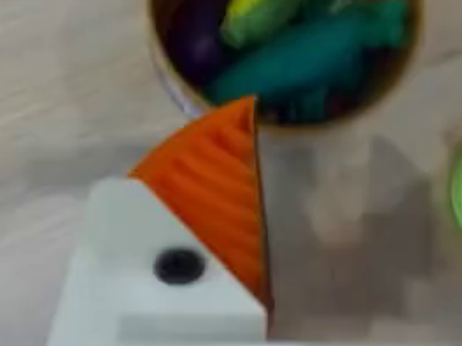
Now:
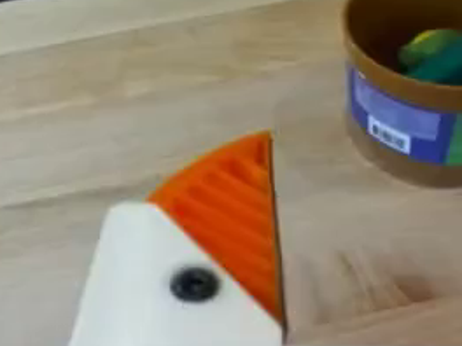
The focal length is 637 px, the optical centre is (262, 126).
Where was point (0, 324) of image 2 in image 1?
out of view
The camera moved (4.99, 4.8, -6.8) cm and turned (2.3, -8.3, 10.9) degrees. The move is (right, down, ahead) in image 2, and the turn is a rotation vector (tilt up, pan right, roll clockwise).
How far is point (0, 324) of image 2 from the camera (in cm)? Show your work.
Match in image 1: out of view, so can't triangulate
Estimated depth ≈ 41.7 cm
